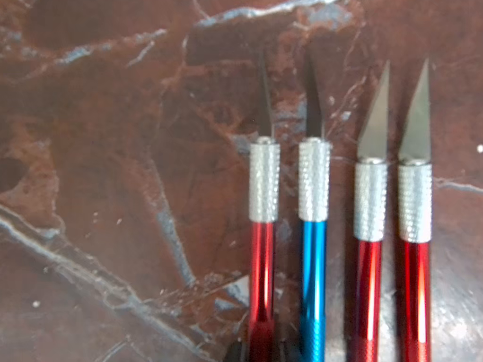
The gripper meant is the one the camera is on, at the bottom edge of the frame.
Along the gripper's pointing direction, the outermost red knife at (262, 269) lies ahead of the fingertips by 0.7 centimeters.
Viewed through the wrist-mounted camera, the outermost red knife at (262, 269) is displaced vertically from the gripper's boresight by 2.6 centimeters up.
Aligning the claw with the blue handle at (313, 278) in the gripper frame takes 1.4 centimeters to the right and 2.4 centimeters up.
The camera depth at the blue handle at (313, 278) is 9.0 centimeters.
